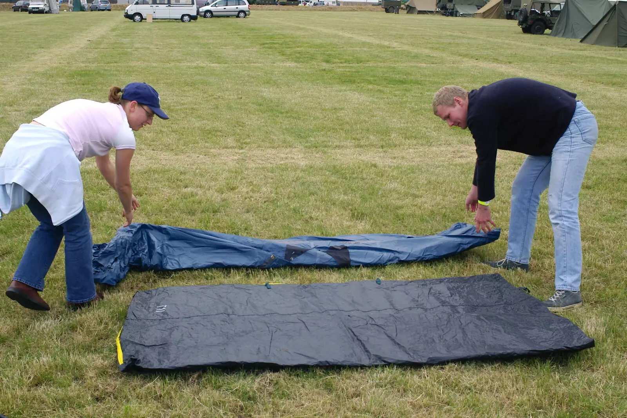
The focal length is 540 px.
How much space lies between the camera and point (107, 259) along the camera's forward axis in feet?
12.2

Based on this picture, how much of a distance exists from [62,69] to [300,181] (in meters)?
10.2

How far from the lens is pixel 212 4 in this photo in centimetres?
3381

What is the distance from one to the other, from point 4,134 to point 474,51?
1545 cm

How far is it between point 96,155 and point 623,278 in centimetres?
372

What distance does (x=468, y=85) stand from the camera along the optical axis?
12430mm

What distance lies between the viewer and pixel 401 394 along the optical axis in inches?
104

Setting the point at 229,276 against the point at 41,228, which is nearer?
the point at 41,228

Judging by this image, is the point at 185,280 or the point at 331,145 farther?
the point at 331,145

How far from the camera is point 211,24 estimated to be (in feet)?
95.1

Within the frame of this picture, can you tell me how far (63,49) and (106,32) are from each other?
7125mm

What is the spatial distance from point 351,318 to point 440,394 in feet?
2.42

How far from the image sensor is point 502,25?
107 feet

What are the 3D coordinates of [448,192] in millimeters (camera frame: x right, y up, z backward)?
(1434, 171, -5730)

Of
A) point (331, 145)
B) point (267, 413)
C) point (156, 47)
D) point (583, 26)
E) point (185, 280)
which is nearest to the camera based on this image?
point (267, 413)

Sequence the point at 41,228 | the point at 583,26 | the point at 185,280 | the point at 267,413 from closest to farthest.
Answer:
the point at 267,413
the point at 41,228
the point at 185,280
the point at 583,26

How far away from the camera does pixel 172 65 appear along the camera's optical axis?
48.2 feet

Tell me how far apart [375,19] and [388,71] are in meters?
25.1

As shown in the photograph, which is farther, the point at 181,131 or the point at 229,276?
the point at 181,131

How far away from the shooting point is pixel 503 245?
4496mm

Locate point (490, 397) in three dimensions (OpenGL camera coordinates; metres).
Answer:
(0.86, -0.92, -2.63)

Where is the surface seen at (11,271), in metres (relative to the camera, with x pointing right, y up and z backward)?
(-2.15, -0.44, -3.83)

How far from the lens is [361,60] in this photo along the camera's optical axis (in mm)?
16250
